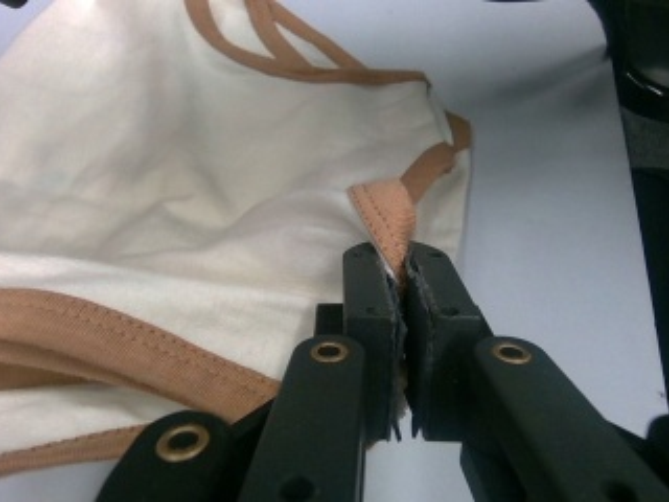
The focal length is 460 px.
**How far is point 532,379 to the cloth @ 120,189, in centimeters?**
Roughly 18.3 cm in a straight line.

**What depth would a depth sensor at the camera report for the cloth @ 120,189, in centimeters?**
I'd say 19.6 cm.

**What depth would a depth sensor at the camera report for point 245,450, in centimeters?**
Somewhere near 6.2 cm.

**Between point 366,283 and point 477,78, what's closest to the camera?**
Point 366,283 sits closer.

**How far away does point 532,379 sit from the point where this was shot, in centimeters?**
Close to 6.5 cm.

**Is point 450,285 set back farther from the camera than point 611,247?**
no

